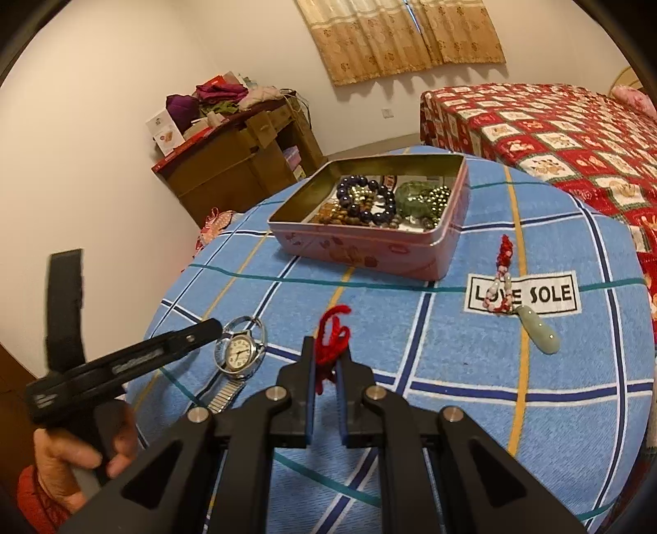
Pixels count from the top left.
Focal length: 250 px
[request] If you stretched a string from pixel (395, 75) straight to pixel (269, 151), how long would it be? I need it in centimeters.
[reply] approx 133.3 cm
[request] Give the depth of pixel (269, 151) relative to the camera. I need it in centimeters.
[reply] Looks like 117.3 cm.
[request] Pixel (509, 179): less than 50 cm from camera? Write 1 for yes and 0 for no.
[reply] 1
